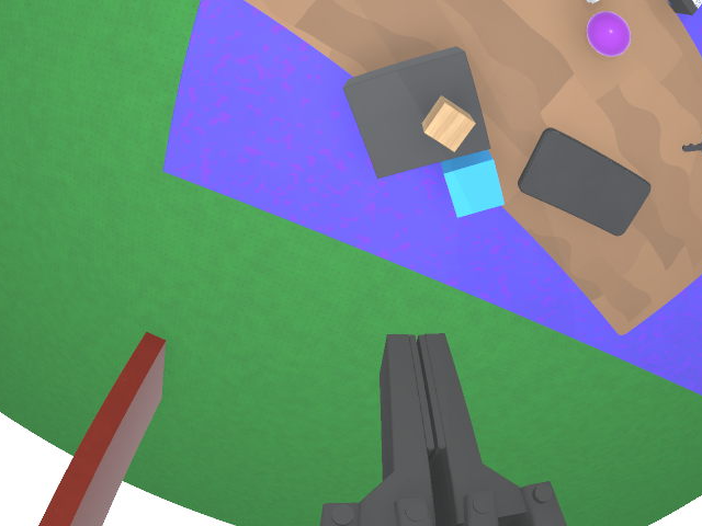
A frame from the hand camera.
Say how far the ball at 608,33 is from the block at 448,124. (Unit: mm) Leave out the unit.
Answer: 175
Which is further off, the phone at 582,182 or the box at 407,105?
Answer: phone
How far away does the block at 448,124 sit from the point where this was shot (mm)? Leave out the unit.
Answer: 295
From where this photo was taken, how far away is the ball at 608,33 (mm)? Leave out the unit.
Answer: 260
